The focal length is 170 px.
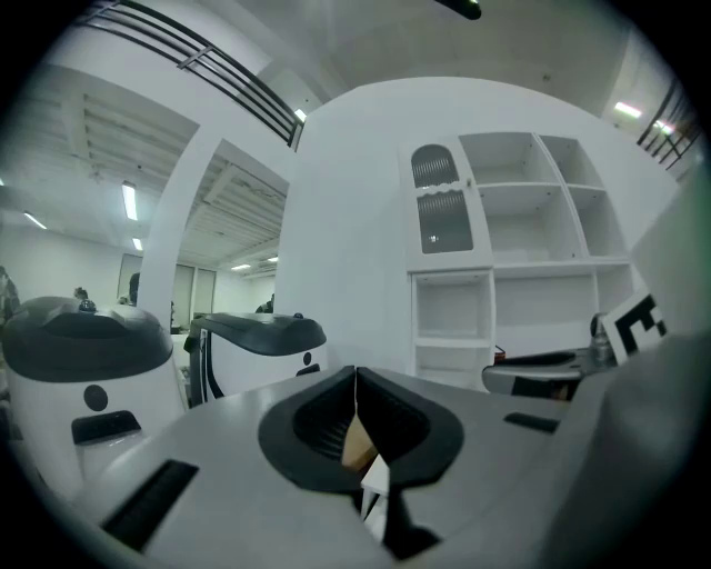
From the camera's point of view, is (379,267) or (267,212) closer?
(379,267)

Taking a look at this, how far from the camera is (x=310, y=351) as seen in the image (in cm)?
69.4

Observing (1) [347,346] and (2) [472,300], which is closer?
(2) [472,300]

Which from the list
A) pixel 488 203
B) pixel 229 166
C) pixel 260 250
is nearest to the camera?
pixel 488 203

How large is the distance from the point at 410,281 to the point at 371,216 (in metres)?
0.59

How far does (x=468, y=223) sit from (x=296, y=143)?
2439 mm

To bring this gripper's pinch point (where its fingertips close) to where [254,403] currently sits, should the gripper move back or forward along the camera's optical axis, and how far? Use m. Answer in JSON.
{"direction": "back", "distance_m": 0.053}

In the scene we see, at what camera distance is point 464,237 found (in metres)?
0.53

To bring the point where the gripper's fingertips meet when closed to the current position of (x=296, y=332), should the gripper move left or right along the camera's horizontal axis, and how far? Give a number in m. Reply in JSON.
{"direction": "left", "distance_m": 0.246}

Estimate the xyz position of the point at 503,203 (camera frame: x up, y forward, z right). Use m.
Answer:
(0.367, 0.569, 0.676)

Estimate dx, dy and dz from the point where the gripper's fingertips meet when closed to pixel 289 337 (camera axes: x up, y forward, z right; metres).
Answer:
(-0.152, 0.501, -0.261)

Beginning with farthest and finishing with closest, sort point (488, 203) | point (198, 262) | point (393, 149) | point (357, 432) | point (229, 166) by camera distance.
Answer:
point (198, 262)
point (229, 166)
point (393, 149)
point (488, 203)
point (357, 432)

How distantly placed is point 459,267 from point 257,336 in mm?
751

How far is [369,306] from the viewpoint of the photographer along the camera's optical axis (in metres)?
0.95

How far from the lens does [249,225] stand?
2839 mm

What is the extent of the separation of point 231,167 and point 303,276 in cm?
141.0

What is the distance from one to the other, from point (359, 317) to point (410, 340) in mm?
428

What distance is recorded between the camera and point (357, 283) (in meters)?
1.01

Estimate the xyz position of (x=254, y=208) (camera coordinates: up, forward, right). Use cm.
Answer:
(122.7, 233.3, -160.3)

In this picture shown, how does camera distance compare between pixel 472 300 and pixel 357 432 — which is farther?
pixel 472 300

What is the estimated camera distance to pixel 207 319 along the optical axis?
0.62 m

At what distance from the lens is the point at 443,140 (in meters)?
0.59

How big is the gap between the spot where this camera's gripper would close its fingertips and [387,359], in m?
0.84

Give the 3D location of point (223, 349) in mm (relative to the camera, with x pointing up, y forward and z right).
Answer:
(-240, 503, -481)

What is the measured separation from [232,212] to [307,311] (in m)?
2.54

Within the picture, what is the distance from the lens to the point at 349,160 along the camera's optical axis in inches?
46.71

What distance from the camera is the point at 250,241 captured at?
142.54 inches
